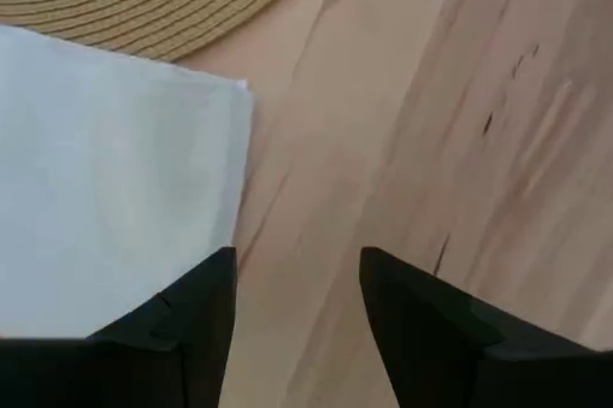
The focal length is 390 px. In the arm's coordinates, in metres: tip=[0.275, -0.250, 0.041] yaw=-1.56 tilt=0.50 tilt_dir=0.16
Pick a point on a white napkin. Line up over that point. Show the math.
White napkin: pixel (53, 148)
Going straight down, the gripper lands at: (287, 260)
Gap right in the picture ≈ -0.102 m
Gap up in the picture ≈ 0.049 m
Picture right, in the arm's axes = (cos(yaw), sin(yaw)) = (cos(-1.56), sin(-1.56)) = (0.011, -1.000)
Picture up, in the arm's axes = (-sin(yaw), cos(yaw)) = (1.000, 0.011)
Move = gap right * picture right + gap up * picture up = -0.102 * (0.011, -1.000) + 0.049 * (1.000, 0.011) = (0.048, 0.103) m
Goal = tip + move = (0.275, -0.250) + (0.048, 0.103) = (0.323, -0.147) m
Length of the move = sqrt(0.048^2 + 0.103^2) = 0.114 m
Lined up before moving (within 0.02 m)? 0.114 >= 0.02, so no
